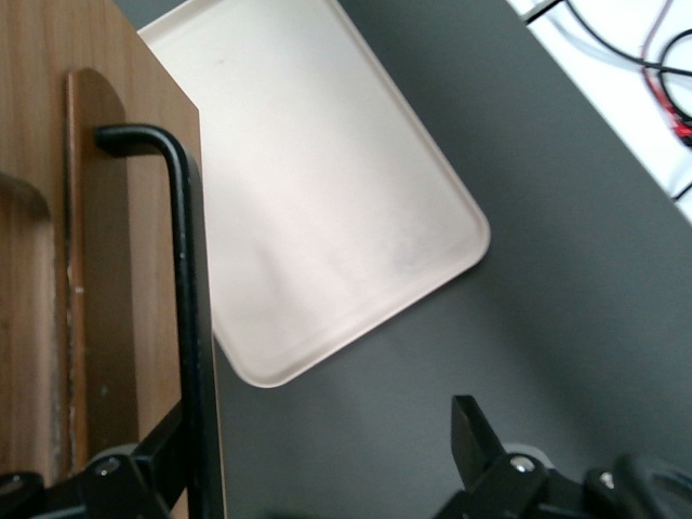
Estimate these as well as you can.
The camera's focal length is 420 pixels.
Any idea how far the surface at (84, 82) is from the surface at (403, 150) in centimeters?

29.5cm.

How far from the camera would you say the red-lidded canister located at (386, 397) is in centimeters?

Not in view.

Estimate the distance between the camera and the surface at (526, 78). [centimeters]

40.2cm.

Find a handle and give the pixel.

(193, 325)

